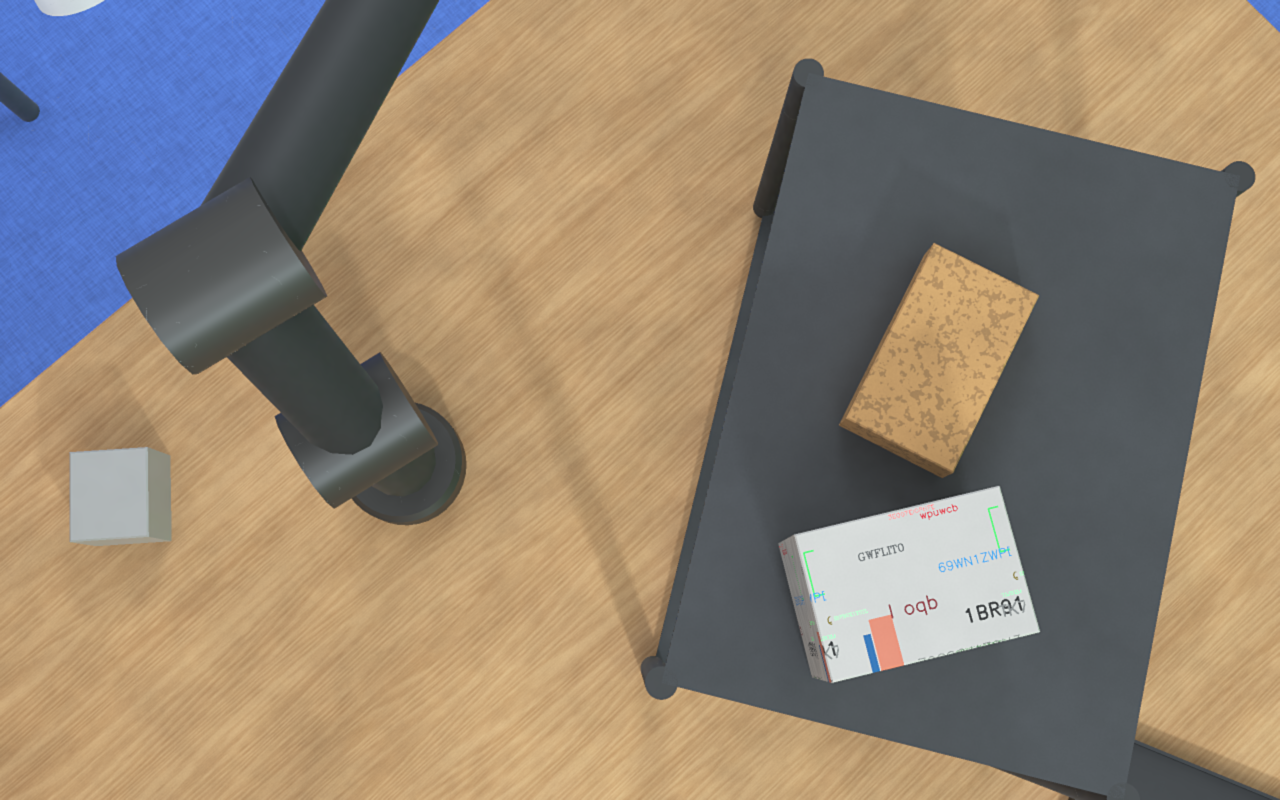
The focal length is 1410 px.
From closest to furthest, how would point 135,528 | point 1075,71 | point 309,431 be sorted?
point 309,431
point 135,528
point 1075,71

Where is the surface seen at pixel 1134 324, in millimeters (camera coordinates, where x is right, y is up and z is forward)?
(266, 41, 758)

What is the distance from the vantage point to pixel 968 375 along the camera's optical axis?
0.73 metres

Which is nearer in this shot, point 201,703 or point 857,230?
point 857,230

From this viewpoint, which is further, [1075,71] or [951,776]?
[1075,71]

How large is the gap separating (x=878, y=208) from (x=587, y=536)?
343mm

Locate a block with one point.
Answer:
[119,496]

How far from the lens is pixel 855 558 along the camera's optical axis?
2.180 feet

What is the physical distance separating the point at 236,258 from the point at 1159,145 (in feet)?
2.35

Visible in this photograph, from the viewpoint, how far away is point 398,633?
3.210ft

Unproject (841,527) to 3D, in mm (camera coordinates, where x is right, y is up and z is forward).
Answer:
(95, -60, 667)

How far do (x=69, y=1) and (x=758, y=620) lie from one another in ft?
2.00

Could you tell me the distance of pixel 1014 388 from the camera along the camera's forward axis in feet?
2.47

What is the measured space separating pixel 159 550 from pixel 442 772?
25.2cm

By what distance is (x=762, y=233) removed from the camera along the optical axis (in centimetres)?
101.9

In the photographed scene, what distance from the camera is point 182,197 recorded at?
5.957 feet

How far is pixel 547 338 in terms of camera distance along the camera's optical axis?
101.2cm

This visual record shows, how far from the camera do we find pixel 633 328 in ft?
3.33
